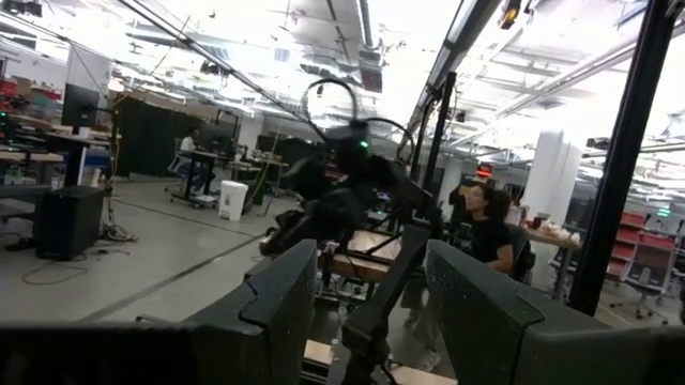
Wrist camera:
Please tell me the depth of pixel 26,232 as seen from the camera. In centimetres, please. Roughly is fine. 322 cm.
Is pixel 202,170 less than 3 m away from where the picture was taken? No.
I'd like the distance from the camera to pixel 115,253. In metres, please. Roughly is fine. 3.34 m.
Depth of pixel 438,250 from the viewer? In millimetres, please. 97 mm.
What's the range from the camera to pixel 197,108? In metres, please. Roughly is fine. 5.76 m.
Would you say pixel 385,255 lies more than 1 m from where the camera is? Yes.
